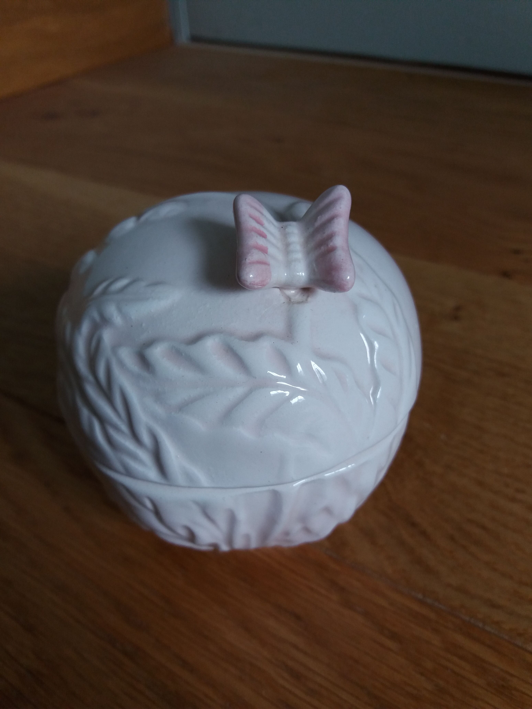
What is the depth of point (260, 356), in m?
0.137
